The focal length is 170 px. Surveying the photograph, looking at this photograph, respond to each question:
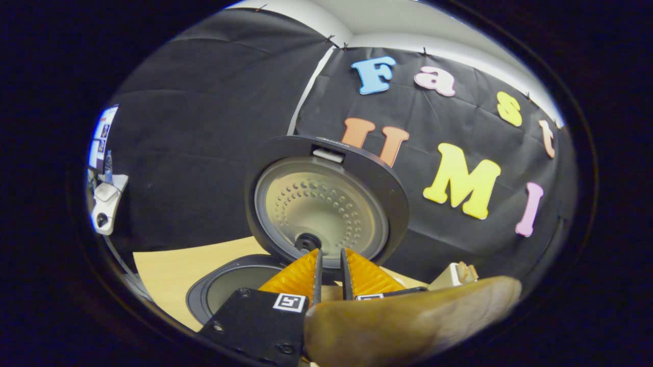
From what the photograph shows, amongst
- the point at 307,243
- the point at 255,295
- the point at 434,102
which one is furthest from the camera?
the point at 434,102

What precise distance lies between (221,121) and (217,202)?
531 mm

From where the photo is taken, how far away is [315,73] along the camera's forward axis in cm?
80.3

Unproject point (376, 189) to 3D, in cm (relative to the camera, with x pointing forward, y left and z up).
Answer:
(16.3, -5.0, -0.3)

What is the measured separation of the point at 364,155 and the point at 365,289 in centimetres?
12.9

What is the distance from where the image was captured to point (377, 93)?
712mm

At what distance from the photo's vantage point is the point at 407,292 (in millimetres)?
63

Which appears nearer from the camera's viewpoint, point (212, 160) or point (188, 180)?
point (188, 180)

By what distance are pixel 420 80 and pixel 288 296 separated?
1.06m

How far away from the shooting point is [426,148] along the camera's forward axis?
0.63 metres

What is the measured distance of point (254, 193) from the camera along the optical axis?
9.16 inches

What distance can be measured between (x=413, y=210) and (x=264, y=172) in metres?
0.66

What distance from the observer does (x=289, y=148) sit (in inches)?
6.82

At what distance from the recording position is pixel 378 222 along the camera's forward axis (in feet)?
0.61

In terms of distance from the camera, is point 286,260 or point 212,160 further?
point 212,160

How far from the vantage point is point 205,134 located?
63.2 cm

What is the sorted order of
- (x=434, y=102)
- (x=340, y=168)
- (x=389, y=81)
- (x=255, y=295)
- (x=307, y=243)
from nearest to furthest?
1. (x=255, y=295)
2. (x=340, y=168)
3. (x=307, y=243)
4. (x=434, y=102)
5. (x=389, y=81)

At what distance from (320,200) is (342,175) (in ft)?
0.18

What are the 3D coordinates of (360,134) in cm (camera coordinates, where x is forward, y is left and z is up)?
(74.4, -15.7, 28.9)

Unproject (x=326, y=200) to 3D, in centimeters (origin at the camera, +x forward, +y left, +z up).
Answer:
(20.6, 0.2, -1.9)

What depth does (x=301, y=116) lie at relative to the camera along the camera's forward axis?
0.84 metres

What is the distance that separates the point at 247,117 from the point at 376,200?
866 millimetres

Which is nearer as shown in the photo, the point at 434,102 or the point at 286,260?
the point at 286,260
